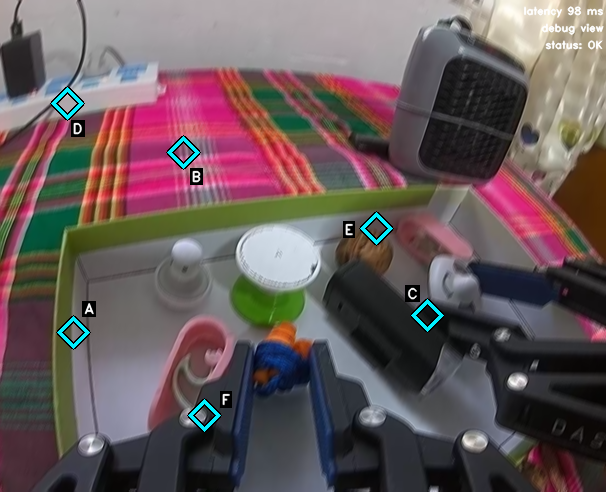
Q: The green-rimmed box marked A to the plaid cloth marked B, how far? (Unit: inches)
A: 6.5in or so.
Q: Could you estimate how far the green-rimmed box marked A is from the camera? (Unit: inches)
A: Depth: 4.0in.
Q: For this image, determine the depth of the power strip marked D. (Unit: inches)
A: Close to 9.7in.
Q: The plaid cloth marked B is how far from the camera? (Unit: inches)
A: It's 9.1in away.
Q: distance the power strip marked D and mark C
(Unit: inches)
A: Estimated: 13.7in.
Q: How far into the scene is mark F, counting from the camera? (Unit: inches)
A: Approximately 2.9in.
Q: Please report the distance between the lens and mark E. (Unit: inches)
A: It's about 7.8in away.
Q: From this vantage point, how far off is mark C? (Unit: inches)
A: Roughly 5.7in.
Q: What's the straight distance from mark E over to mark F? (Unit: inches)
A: Just about 5.9in.
